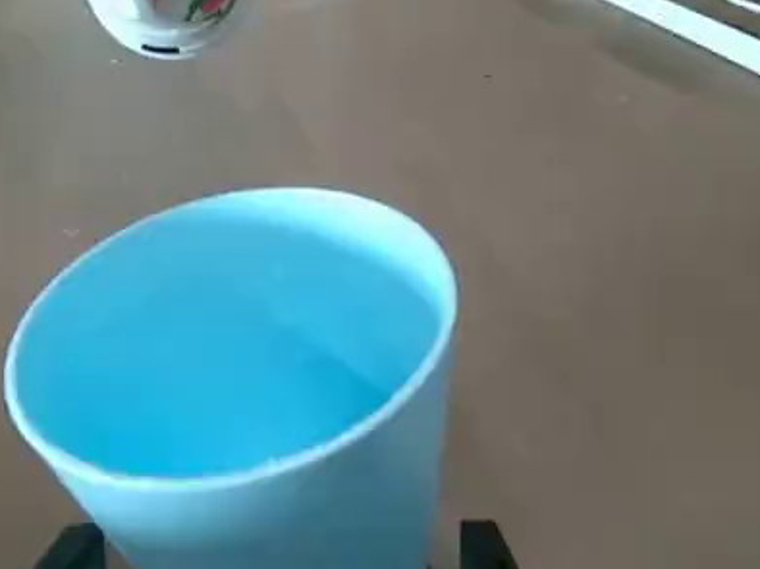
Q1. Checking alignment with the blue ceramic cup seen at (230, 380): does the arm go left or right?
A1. left

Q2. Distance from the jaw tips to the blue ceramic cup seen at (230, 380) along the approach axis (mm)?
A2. 18

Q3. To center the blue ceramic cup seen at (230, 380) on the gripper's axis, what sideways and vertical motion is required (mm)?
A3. 14 to the left, 30 up

